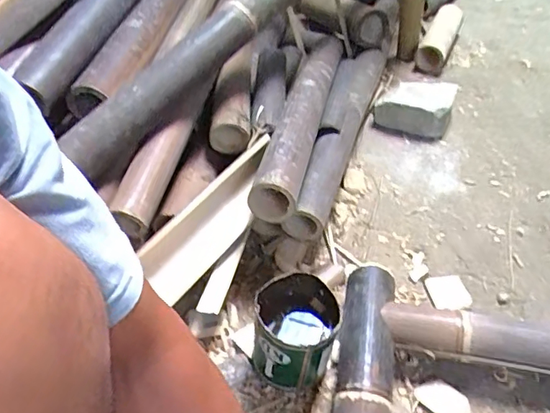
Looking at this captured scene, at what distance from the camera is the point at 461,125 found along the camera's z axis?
3.296 ft

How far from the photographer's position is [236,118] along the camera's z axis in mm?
815

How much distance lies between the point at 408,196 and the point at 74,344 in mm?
770

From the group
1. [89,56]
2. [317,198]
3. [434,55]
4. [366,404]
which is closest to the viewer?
[366,404]

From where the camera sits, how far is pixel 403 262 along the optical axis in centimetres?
77.6

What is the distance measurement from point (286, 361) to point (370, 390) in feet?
0.321

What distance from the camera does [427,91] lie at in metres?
0.938

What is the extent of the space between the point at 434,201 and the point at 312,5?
684mm

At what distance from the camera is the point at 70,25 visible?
84.9 centimetres

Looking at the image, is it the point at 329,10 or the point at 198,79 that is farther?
the point at 329,10

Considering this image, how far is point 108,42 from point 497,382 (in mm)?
782

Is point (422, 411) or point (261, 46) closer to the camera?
point (422, 411)

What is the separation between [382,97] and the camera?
3.359ft

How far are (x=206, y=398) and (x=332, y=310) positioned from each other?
1.029 ft

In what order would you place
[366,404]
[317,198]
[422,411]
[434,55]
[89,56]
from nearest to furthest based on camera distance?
1. [366,404]
2. [422,411]
3. [317,198]
4. [89,56]
5. [434,55]

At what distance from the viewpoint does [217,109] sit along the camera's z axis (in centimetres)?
83.1

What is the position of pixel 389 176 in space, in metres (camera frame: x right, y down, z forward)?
(0.212, -0.054, 0.919)

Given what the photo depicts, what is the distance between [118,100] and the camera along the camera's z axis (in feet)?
2.309

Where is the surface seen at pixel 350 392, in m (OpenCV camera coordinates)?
(0.084, 0.209, 0.560)

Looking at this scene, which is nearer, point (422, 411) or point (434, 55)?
point (422, 411)

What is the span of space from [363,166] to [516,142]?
0.301 metres

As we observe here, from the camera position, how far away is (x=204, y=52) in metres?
0.801

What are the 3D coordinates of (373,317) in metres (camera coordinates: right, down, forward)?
(0.122, 0.137, 0.617)
